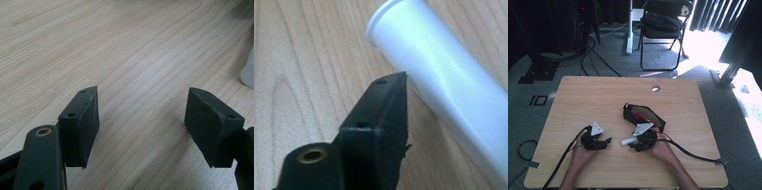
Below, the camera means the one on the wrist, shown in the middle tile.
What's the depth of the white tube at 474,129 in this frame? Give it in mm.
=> Approximately 99 millimeters.
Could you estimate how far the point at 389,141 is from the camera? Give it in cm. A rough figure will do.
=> Approximately 8 centimeters.
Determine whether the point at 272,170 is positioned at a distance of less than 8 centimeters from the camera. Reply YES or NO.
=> NO.
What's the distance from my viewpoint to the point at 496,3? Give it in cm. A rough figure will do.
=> Approximately 13 centimeters.
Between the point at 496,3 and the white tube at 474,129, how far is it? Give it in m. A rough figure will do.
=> Approximately 0.07 meters.
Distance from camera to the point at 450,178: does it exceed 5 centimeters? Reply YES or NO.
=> YES.
